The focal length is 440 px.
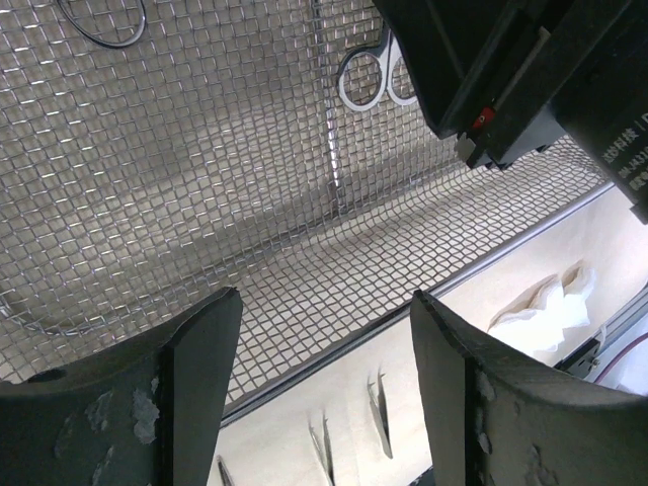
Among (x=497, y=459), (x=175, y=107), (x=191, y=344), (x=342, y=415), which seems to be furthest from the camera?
(x=342, y=415)

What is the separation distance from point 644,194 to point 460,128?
0.058 m

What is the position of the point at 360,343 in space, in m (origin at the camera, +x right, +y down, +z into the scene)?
(0.016, 0.042, 0.181)

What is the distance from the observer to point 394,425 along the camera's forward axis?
37.0cm

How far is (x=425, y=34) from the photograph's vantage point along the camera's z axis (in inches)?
5.93

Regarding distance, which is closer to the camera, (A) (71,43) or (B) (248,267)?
(A) (71,43)

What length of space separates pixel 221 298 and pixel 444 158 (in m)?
0.182

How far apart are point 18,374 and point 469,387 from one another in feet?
0.590

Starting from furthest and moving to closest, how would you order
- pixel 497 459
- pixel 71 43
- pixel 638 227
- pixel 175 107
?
pixel 638 227
pixel 175 107
pixel 71 43
pixel 497 459

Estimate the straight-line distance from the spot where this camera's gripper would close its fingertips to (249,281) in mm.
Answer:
78

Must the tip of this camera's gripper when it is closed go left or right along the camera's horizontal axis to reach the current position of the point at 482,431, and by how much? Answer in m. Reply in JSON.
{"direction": "right", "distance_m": 0.027}

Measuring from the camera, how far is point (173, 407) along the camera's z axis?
0.298ft

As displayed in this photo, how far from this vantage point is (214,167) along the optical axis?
18.7 centimetres

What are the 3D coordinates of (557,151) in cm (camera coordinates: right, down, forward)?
(16.1, -6.3, 29.4)

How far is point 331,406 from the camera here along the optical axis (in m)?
0.307

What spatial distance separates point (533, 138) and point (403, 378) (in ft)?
0.840

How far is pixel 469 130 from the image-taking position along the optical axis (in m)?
0.139

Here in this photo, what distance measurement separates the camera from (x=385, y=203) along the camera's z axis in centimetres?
25.0

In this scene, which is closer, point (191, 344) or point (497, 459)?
point (497, 459)

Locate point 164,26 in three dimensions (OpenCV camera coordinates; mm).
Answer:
(-56, -76, 156)

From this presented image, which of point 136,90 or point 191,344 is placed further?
point 136,90

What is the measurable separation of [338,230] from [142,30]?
130 millimetres

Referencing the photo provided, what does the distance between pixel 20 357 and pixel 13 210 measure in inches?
2.43

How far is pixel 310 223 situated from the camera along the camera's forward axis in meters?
0.228

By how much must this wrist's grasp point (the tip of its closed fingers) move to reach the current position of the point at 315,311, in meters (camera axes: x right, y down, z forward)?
(-0.004, 0.012, 0.045)

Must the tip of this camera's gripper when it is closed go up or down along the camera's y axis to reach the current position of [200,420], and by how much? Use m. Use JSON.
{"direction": "down", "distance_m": 0.026}

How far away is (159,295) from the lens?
0.650ft
